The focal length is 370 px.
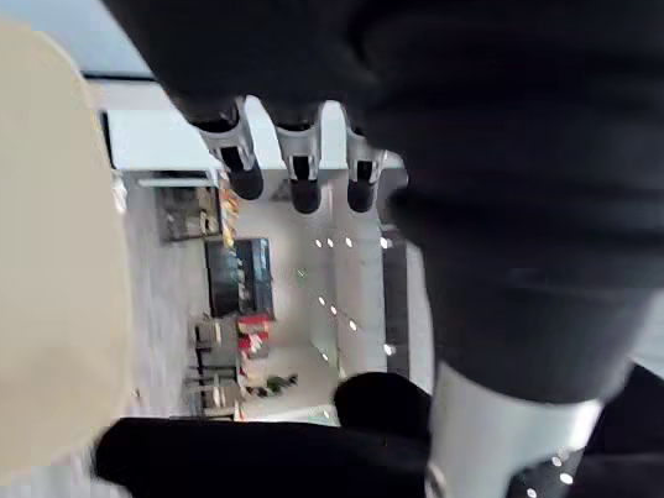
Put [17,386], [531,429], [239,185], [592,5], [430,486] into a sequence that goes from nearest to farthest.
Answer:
1. [592,5]
2. [531,429]
3. [430,486]
4. [239,185]
5. [17,386]

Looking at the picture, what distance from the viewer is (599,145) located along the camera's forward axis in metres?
0.048

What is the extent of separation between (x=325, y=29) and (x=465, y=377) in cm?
6.5

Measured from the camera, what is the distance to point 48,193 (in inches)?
14.06

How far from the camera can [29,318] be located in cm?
36.2

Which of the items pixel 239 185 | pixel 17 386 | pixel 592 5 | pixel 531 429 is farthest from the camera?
pixel 17 386

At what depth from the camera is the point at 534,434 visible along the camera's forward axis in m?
0.066

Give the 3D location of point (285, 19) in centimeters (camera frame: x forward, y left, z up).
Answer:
(6.5, 0.8, 3.9)

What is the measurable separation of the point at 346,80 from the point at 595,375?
0.068 meters

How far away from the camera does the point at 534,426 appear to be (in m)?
0.065

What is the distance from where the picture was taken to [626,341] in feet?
0.191

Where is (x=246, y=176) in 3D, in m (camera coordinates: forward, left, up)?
(0.154, 0.034, 0.029)

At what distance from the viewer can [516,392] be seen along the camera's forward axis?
6.2cm

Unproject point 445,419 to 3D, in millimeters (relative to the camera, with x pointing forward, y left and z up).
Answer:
(75, -24, -36)

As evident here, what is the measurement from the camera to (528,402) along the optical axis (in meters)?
0.063

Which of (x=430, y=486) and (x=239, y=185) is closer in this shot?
(x=430, y=486)

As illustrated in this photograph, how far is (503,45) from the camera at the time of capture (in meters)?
0.049

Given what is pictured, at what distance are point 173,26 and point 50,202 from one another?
368mm

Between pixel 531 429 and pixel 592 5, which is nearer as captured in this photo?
pixel 592 5

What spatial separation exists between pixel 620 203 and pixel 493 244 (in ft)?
0.058

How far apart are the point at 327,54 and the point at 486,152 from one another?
0.034 meters

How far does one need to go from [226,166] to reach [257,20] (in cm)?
8.3
